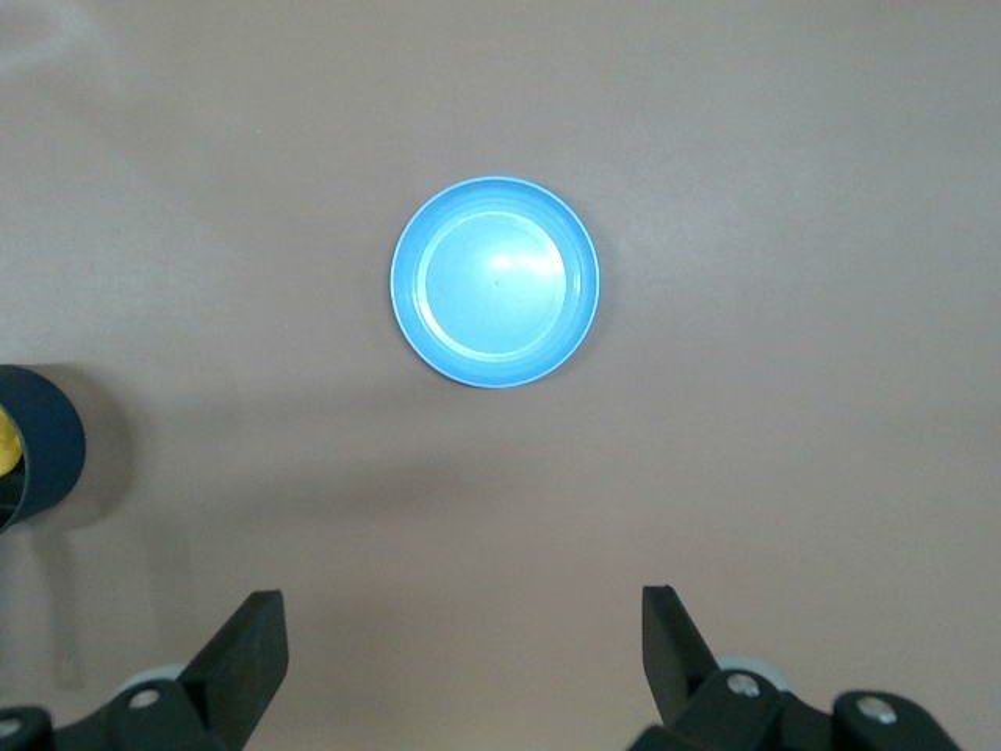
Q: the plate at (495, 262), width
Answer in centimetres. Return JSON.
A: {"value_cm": 19.8}
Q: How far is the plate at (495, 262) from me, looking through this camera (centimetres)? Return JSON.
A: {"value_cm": 58.8}
